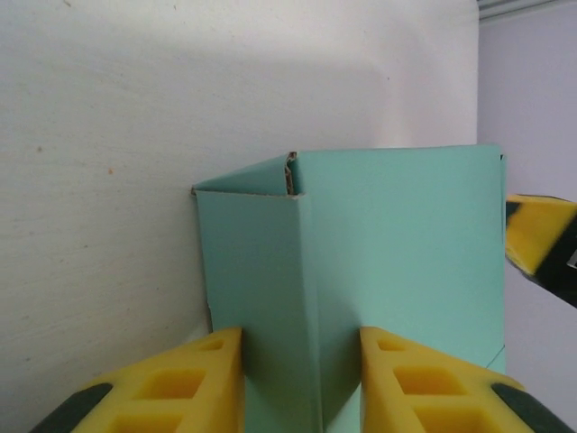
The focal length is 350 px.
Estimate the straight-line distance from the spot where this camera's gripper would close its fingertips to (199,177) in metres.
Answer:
0.054

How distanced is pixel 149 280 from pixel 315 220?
4.7cm

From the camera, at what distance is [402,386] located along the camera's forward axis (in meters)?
0.069

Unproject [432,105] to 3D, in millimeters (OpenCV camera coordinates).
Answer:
(146, -110, 349)

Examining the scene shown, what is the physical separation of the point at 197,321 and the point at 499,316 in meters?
0.121

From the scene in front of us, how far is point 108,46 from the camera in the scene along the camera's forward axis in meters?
0.079

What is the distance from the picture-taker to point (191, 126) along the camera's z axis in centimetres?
10.0

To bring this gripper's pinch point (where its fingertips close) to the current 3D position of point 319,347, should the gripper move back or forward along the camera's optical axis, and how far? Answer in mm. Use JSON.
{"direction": "back", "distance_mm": 18}

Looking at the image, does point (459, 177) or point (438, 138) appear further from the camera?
point (438, 138)

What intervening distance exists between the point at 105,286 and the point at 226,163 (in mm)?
51

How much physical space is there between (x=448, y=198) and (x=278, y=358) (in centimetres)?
7.6

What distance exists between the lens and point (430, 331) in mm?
109

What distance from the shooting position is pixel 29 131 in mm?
67

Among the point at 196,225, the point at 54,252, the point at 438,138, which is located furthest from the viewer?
the point at 438,138

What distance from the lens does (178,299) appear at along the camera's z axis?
9.8 cm

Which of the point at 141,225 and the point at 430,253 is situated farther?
the point at 430,253

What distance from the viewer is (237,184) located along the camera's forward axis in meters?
0.081

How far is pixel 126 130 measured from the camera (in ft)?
0.273

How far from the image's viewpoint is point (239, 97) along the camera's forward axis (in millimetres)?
115

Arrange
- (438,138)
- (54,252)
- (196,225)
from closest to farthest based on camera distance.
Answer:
(54,252)
(196,225)
(438,138)

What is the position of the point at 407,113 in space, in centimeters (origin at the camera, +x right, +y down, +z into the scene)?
(9.7, -8.1, 27.8)

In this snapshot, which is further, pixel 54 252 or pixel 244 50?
pixel 244 50

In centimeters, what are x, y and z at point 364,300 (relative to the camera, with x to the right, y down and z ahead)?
(1.9, 2.1, 8.7)

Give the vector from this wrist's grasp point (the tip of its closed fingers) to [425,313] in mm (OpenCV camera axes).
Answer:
(41, -5, 15)

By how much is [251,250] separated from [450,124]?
0.427 metres

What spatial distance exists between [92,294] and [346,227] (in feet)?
0.192

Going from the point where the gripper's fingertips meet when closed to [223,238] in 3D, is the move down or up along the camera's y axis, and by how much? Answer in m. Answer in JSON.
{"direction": "up", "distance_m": 0.029}
